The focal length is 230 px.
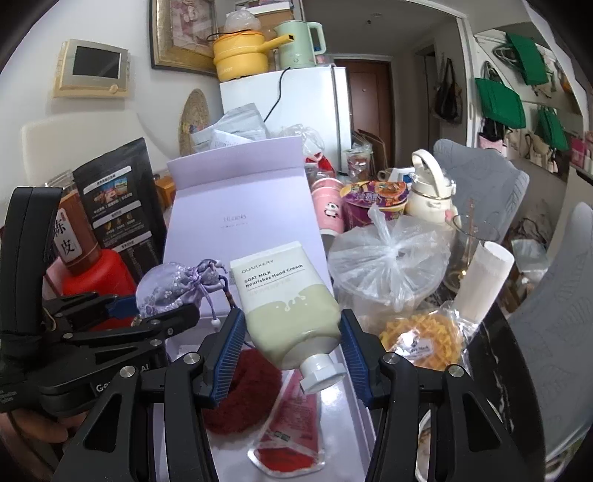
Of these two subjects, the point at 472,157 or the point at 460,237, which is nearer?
the point at 460,237

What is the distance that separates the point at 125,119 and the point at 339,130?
755 mm

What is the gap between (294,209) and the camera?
0.315 metres

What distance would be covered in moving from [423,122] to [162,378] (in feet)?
10.724

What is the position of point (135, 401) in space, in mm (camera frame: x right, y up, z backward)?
(-50, -47, -48)

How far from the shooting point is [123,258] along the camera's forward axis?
0.276 m

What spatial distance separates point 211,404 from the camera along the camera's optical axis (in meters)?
0.060

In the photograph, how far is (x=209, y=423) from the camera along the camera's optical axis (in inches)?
6.17

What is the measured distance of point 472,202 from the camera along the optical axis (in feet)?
0.947

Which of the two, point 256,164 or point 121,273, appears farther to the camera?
point 256,164

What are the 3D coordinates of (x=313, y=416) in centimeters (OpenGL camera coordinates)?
(2.2, -16.3, -18.7)

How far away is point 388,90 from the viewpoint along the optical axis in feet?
8.831

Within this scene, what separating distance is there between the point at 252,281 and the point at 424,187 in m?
0.349

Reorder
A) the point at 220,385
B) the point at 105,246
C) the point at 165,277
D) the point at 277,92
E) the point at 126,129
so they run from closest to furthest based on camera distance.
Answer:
the point at 220,385
the point at 165,277
the point at 105,246
the point at 126,129
the point at 277,92

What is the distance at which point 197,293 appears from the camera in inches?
6.84

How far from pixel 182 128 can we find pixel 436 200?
1.835 ft

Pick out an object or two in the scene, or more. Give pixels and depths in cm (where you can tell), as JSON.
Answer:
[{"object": "white paper roll", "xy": [486, 281], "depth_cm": 19.1}, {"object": "red sachet", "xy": [292, 430], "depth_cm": 17.4}, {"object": "knotted plastic bag", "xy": [388, 267], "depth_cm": 23.4}, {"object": "dark red fluffy scrunchie", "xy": [245, 392], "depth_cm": 18.0}, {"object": "yellow snack packet", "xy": [423, 341], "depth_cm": 19.6}, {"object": "box", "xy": [355, 400]}]

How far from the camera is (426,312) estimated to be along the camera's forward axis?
21.8cm
